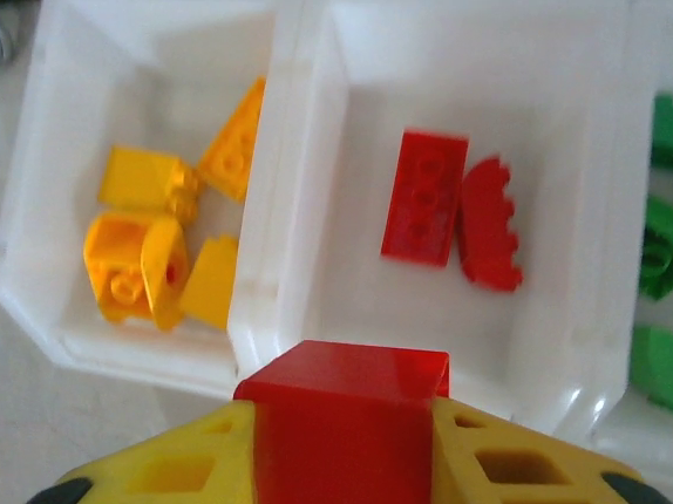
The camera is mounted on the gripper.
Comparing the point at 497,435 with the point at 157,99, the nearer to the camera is the point at 497,435.
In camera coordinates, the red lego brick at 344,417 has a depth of 80 mm.
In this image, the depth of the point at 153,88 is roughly 274 mm.
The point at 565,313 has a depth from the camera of 160 mm.
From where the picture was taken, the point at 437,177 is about 225 mm away.
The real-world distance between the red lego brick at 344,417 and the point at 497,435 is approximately 25 mm.
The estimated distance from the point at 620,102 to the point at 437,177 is 83 mm.
